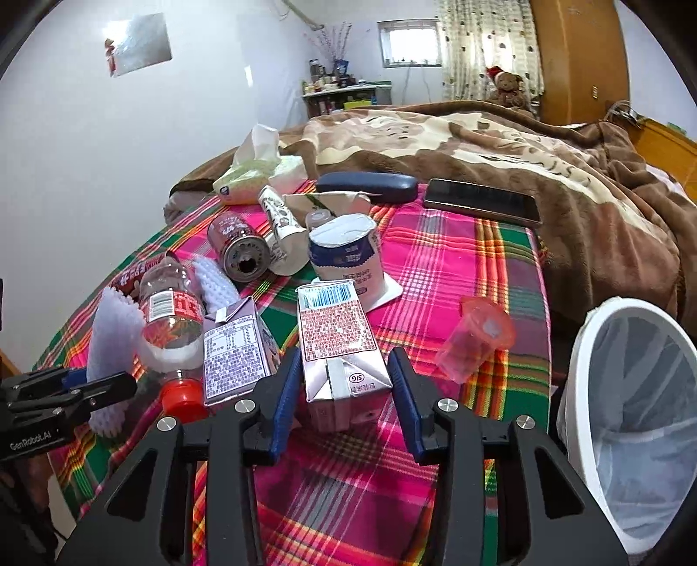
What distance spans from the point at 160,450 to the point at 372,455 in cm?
10.9

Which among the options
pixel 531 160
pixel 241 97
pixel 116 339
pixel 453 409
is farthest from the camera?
pixel 241 97

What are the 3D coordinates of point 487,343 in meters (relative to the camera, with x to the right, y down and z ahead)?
(0.084, 0.031, 0.136)

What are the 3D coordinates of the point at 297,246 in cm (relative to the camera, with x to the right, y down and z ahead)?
(-3.9, -3.8, 23.4)

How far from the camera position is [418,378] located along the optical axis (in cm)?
9.3

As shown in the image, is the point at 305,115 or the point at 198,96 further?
the point at 305,115

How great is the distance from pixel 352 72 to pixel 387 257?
2.72 m

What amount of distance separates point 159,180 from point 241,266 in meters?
1.37

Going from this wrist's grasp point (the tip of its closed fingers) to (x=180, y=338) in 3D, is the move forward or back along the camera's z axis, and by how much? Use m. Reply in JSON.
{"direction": "forward", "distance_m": 0.020}

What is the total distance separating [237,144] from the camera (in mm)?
1542

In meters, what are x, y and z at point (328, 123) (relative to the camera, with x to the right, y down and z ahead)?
(-0.059, -0.750, 1.055)

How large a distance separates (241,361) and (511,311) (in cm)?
18.9

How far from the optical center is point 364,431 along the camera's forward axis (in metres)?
0.14

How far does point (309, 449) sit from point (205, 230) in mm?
352

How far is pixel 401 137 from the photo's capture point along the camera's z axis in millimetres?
757

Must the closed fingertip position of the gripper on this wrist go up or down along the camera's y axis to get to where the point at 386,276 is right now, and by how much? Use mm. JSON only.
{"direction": "up", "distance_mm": 47}

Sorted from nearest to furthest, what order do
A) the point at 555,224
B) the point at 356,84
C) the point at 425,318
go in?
the point at 425,318 < the point at 555,224 < the point at 356,84

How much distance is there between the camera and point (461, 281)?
209 millimetres

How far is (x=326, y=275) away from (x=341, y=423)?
106mm

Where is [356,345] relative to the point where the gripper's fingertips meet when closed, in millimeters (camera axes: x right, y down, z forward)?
(6, -11, -11)

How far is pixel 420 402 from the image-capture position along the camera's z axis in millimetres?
79

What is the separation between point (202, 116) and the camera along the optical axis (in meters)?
1.21

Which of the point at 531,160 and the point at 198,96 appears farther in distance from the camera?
the point at 198,96

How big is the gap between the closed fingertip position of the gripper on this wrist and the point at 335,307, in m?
0.03

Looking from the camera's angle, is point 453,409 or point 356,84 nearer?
point 453,409

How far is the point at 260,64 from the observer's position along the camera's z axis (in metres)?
1.43

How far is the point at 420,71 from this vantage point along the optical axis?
5.808ft
